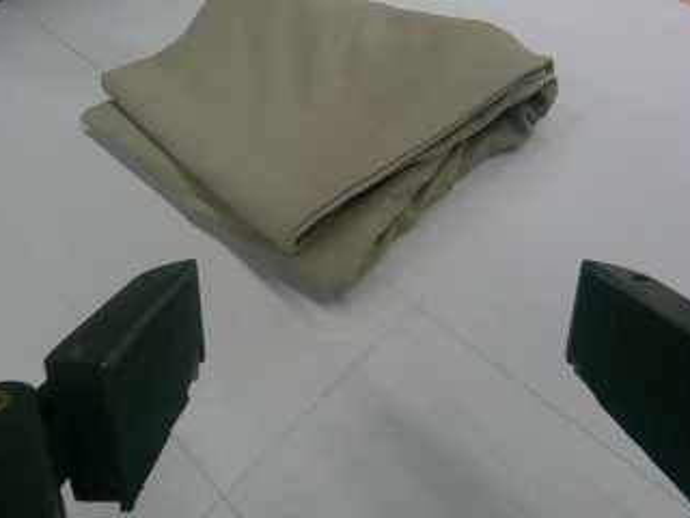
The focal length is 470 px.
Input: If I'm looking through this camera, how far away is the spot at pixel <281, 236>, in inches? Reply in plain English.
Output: Close to 6.6 inches.
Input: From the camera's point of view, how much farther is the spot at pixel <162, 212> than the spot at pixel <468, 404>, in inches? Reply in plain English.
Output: Roughly 2.1 inches farther from the camera.
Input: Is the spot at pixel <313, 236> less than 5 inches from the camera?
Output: no
